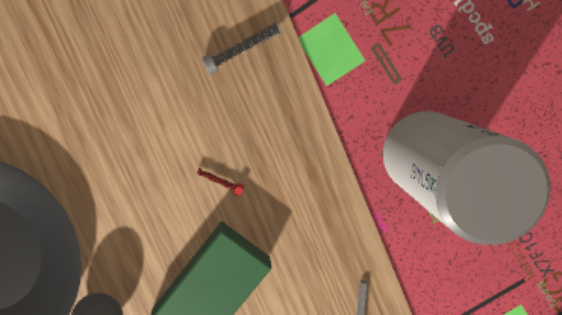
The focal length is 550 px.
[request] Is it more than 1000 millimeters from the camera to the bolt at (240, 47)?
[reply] no
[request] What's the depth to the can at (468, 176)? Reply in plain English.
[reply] Along the camera's viewing axis, the can at (468, 176) is 341 millimeters out.
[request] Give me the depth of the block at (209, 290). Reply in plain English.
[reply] The block at (209, 290) lies at roughly 441 millimeters from the camera.
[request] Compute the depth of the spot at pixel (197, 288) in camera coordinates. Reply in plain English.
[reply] The spot at pixel (197, 288) sits 440 millimeters from the camera.
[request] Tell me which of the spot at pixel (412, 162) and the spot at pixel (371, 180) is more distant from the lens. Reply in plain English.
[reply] Of the spot at pixel (412, 162) and the spot at pixel (371, 180), the one with the larger depth is the spot at pixel (371, 180).
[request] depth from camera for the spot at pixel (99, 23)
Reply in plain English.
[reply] Measured from the camera, the spot at pixel (99, 23) is 414 millimeters away.
